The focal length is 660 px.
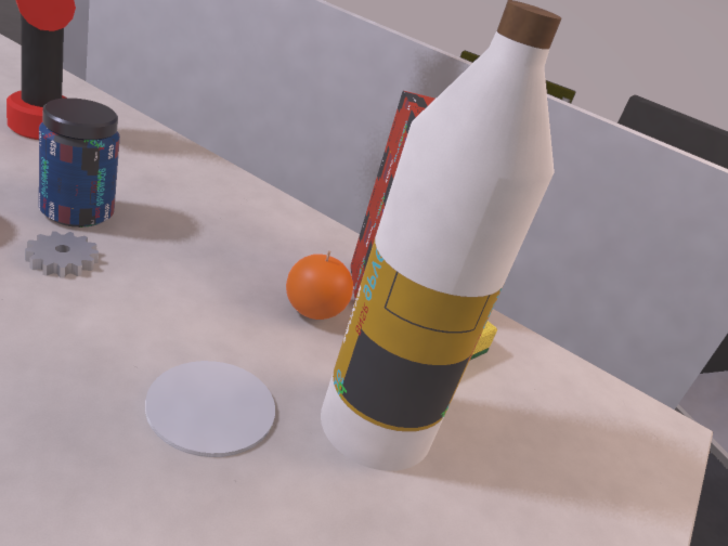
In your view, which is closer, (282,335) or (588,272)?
(282,335)

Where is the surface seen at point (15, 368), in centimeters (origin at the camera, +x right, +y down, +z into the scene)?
(-24.1, 6.6, 45.9)

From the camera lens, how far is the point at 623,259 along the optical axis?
96.0cm

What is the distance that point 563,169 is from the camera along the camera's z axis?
37.93 inches

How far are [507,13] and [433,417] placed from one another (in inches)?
10.26

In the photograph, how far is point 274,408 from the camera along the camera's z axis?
485mm

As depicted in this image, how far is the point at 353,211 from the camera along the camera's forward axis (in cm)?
118.9

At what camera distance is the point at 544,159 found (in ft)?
1.191

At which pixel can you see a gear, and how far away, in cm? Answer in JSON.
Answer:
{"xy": [61, 254], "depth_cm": 56.3}

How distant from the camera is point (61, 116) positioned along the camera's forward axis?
1.863 feet

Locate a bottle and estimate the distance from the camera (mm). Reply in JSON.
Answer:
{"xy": [444, 247], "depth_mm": 374}

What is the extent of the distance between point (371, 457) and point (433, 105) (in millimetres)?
244

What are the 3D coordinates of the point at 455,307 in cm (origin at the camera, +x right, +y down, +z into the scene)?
(5.5, 2.0, 39.4)

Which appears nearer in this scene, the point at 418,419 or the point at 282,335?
the point at 418,419

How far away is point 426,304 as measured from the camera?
39.4cm

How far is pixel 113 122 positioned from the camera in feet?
1.929

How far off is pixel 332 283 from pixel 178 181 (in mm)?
282

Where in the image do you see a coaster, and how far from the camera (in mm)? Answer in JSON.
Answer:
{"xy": [209, 408], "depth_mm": 469}

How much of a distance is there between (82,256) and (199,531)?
28.3 cm

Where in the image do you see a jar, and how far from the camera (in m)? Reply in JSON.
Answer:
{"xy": [78, 161], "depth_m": 0.580}
